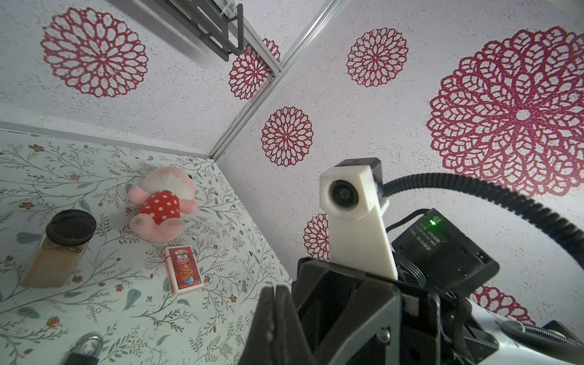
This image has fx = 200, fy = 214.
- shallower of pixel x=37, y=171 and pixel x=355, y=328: pixel x=355, y=328
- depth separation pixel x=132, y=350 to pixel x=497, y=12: 20.2 cm
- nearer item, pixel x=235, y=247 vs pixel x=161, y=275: pixel x=161, y=275
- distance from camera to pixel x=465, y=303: 19.3 cm
